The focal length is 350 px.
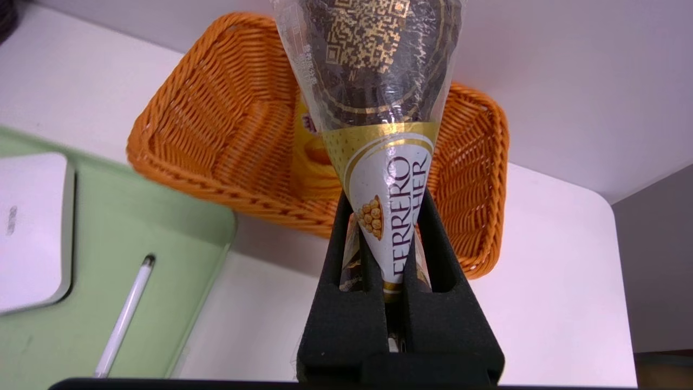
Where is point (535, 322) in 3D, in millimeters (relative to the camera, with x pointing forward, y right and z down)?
(337, 180, 120)

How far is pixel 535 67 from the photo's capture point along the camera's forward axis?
31.7 centimetres

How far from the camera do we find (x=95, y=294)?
10.99 inches

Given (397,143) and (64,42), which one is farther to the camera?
(64,42)

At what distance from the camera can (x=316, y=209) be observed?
0.340m

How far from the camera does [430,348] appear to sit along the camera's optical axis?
0.218 ft

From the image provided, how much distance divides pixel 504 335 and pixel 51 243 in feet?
1.274

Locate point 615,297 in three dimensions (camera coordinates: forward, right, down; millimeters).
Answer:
(366, 280, 105)

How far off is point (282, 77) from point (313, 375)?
1.158 ft

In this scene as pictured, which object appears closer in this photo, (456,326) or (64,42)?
(456,326)

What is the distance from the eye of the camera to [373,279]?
0.260ft

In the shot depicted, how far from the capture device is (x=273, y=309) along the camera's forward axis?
300mm

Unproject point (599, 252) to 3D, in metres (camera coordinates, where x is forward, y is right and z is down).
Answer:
(0.390, 0.279, 0.061)

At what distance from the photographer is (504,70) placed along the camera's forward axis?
328 mm

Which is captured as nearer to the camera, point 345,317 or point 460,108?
point 345,317

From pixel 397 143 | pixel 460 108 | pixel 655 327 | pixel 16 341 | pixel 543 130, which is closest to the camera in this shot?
pixel 397 143

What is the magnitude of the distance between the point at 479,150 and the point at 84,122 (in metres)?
0.394

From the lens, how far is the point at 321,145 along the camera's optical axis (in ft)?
0.856

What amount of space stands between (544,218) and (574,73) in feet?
0.528

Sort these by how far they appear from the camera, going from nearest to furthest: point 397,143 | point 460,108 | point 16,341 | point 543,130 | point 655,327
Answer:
point 397,143 < point 16,341 < point 460,108 < point 543,130 < point 655,327

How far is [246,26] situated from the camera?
0.339 m

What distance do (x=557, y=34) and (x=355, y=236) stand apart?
297 mm

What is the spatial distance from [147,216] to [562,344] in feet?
1.329
